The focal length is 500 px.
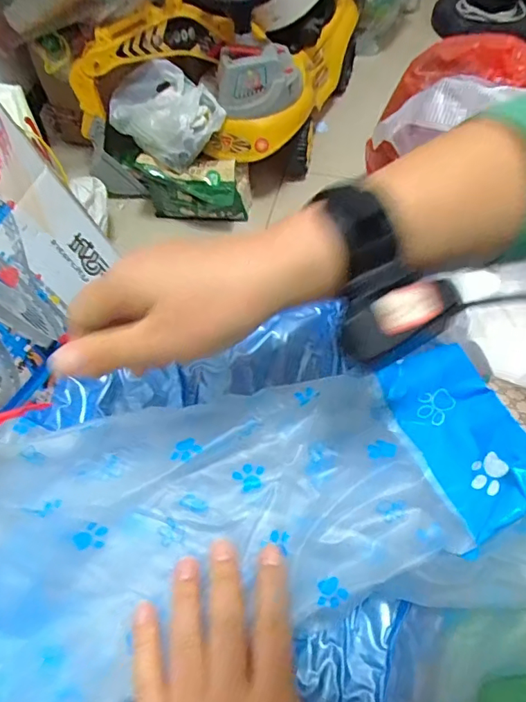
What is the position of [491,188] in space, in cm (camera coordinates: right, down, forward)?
(11.7, -8.3, 25.9)

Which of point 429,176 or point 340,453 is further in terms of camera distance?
point 340,453

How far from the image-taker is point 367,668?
0.992 feet

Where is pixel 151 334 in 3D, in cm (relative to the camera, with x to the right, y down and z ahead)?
(-5.5, -0.8, 24.5)

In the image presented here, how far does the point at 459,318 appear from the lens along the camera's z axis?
0.604 m

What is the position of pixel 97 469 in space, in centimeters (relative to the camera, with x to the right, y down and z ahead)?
(-10.7, 7.7, 32.2)

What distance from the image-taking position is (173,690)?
24.1 cm

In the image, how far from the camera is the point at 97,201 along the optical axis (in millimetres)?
969

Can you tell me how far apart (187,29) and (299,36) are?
0.749 feet

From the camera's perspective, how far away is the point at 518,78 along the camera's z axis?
0.743 meters

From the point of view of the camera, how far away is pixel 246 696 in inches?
9.15

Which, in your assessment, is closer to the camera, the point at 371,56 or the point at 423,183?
the point at 423,183

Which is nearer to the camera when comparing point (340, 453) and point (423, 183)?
point (423, 183)

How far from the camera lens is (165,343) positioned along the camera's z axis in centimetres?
24.7

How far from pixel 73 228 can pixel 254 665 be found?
64.1 cm

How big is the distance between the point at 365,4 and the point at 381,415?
1105 millimetres

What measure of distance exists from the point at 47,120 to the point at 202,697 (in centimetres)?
115.3

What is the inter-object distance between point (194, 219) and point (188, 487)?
80.0 cm

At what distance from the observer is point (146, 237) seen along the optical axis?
1033 mm

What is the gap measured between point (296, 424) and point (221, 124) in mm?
739

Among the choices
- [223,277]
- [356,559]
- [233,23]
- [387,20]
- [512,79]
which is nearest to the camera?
[223,277]

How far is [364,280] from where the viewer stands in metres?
0.264

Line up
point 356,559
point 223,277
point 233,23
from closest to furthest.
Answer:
point 223,277, point 356,559, point 233,23
